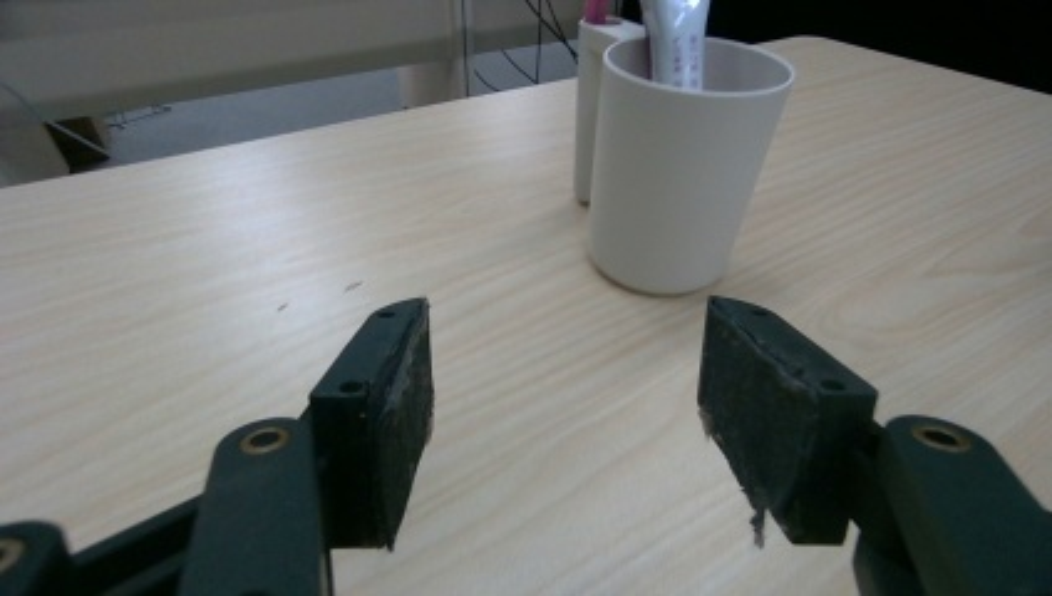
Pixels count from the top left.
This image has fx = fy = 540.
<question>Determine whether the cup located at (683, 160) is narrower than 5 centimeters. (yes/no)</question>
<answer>No.</answer>
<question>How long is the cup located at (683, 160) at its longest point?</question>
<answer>11.6 centimeters.</answer>
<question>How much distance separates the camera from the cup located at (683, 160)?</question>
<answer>20.5 centimeters.</answer>
